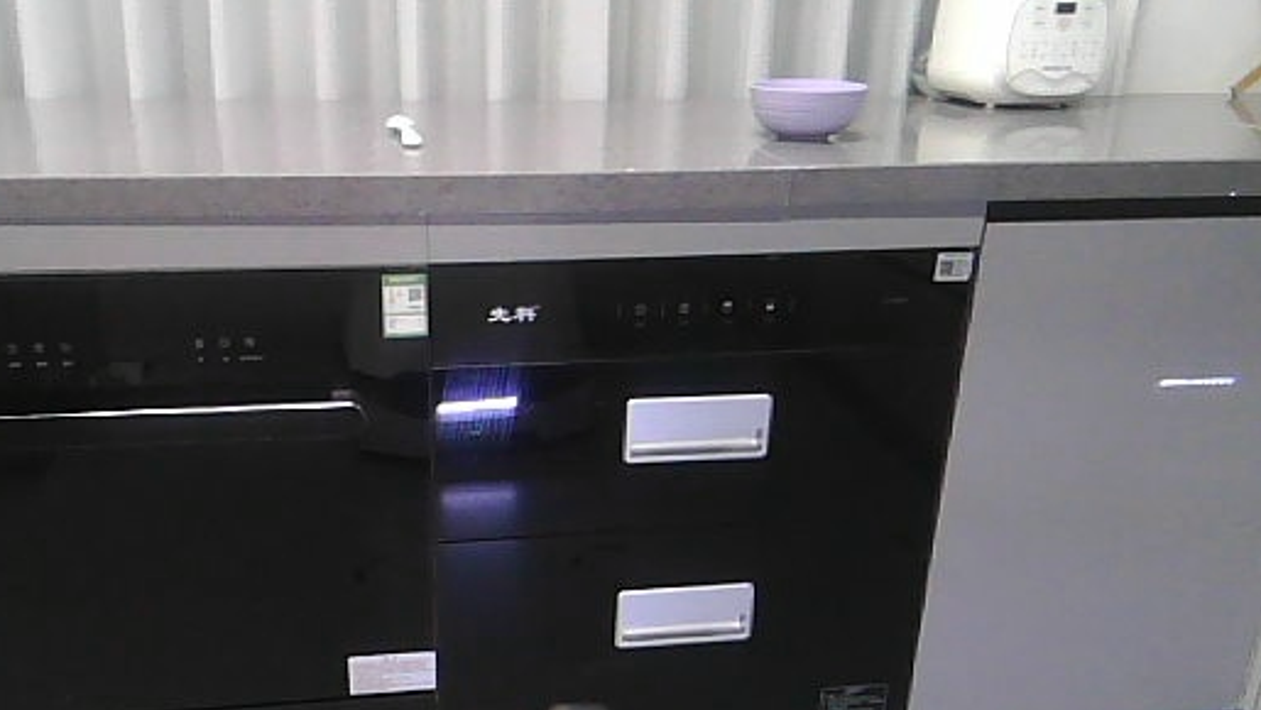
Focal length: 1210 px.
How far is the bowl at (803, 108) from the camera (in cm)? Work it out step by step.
Real span: about 11.5 cm
Endpoints: (752, 108), (858, 108)
Span in pixels = 858 - 752 = 106 px
Depth = focal length * real span / span in pixels = 1210 * 11.5 / 106 = 131.3 cm
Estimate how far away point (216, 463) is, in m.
1.260
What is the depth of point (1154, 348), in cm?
137.6
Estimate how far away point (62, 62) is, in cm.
171.0
